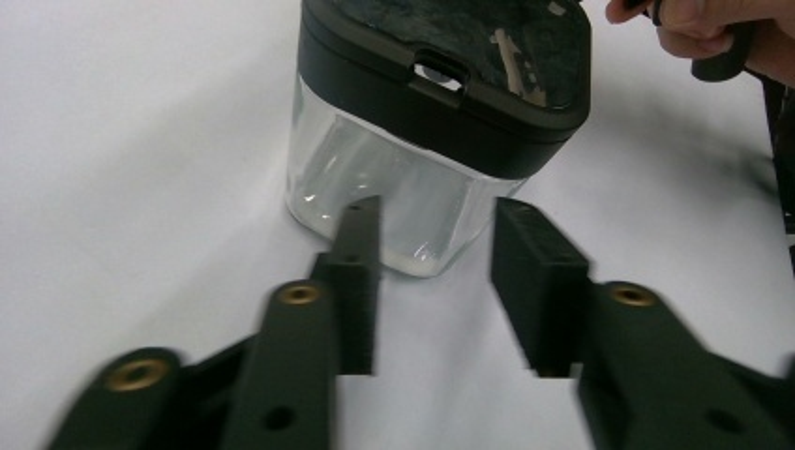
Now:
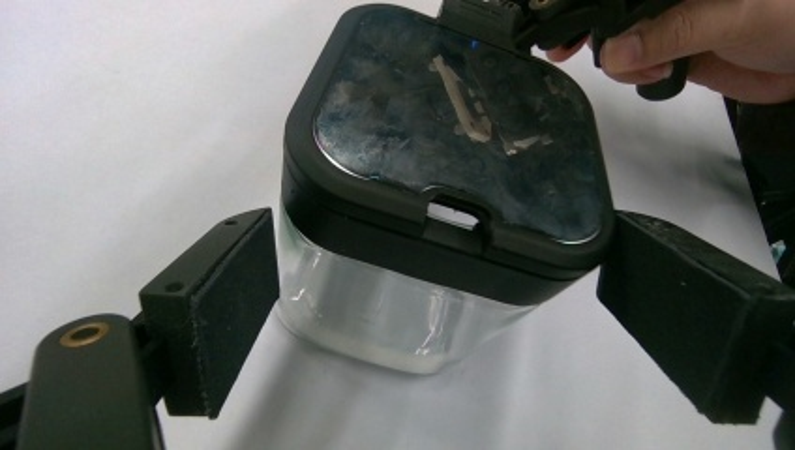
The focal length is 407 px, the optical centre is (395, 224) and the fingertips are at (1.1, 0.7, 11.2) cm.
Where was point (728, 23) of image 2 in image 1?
out of view
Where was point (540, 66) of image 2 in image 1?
out of view
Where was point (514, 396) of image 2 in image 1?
[496, 313]
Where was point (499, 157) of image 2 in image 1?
[488, 38]
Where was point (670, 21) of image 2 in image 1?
out of view
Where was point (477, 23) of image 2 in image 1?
out of view
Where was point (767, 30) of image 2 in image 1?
out of view
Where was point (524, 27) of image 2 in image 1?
out of view
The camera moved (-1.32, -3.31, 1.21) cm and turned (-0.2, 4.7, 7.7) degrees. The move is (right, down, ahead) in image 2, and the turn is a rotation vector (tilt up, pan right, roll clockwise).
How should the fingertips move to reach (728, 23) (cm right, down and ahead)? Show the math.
In image 1: out of view, so can't triangulate
Depth by eye ≈ 15.5 cm
Right of the camera = (x - centre x) * depth / focal length = (728 - 395) * 15.5 / 407 = 12.7 cm
Down from the camera = (y - centre y) * depth / focal length = (23 - 224) * 15.5 / 407 = -7.7 cm
From the fingertips = (right, down, depth) - fingertips = (12.7, -7.7, 15.5) - (1.1, 0.7, 11.2) = (11.6, -8.4, 4.3) cm
Would the fingertips close on that exact spot? no
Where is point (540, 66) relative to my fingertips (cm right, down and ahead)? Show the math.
In image 1: out of view, so can't triangulate
Depth by eye ≈ 11.1 cm
Right of the camera = (x - centre x) * depth / focal length = (540 - 395) * 11.1 / 407 = 4.0 cm
Down from the camera = (y - centre y) * depth / focal length = (66 - 224) * 11.1 / 407 = -4.3 cm
From the fingertips = (right, down, depth) - fingertips = (4.0, -4.3, 11.1) - (1.1, 0.7, 11.2) = (2.9, -5.0, -0.1) cm
Would the fingertips close on that exact spot? no
